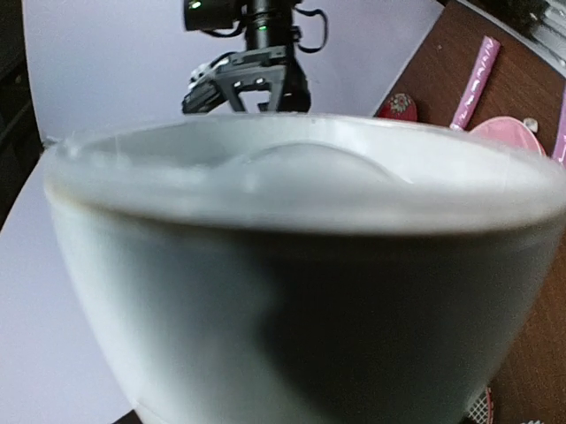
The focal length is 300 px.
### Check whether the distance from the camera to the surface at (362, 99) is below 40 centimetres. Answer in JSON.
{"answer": false}

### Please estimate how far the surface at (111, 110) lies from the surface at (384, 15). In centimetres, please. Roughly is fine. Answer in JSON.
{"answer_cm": 75}

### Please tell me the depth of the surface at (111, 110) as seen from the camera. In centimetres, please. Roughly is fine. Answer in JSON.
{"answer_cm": 70}

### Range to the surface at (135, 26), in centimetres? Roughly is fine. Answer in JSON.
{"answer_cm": 52}

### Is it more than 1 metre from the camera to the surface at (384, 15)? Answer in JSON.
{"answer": false}

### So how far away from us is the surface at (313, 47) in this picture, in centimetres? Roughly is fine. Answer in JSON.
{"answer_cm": 60}

